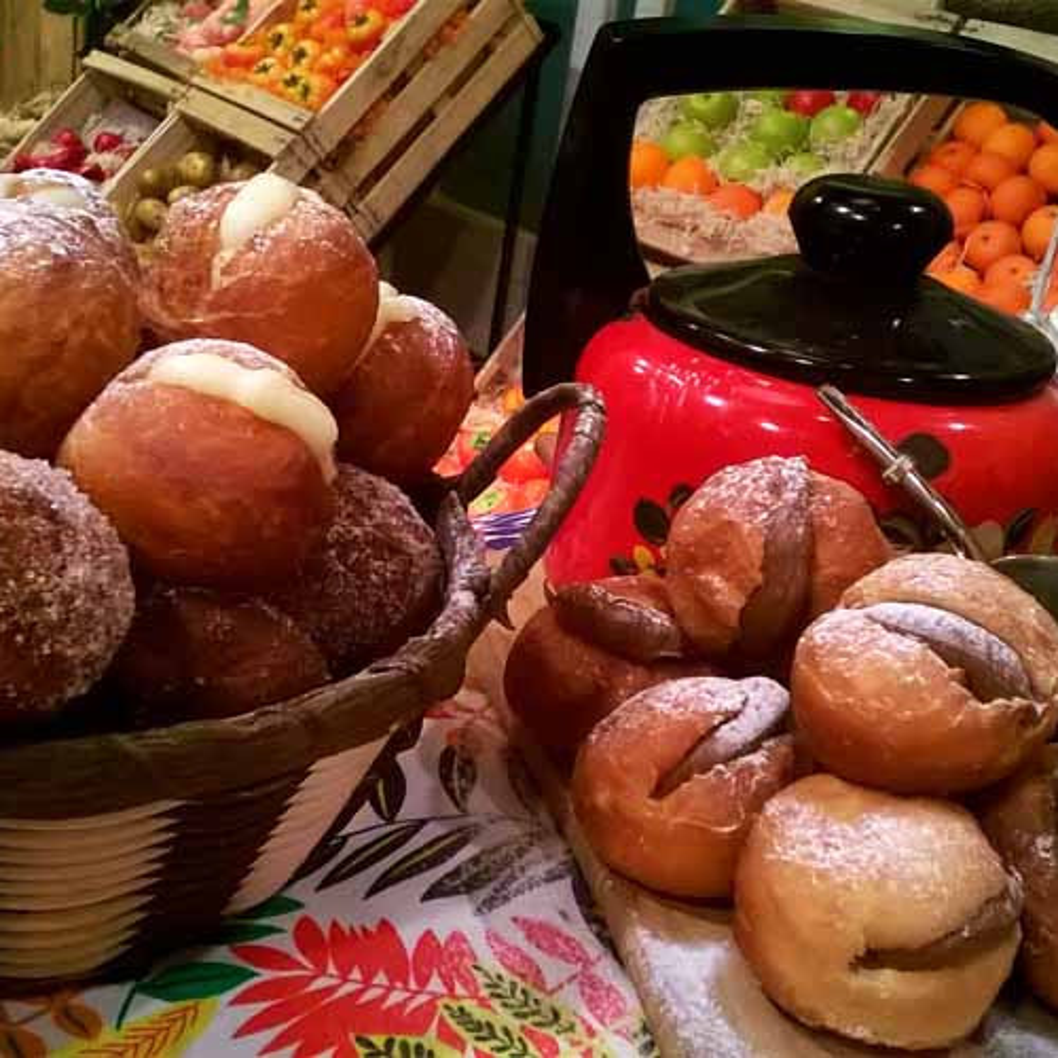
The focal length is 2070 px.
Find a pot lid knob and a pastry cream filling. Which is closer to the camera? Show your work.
Pot lid knob: pixel (868, 227), depth ~ 78.2 cm
Pastry cream filling: pixel (257, 398), depth ~ 60.3 cm
Compare the depths: 60.3 < 78.2
Closer to the camera: pastry cream filling
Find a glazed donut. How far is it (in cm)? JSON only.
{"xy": [210, 464], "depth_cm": 59.7}
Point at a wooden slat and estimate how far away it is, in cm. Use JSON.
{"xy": [445, 130], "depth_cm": 168.0}
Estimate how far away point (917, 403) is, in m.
0.788
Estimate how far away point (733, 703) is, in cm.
68.2
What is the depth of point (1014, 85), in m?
0.841
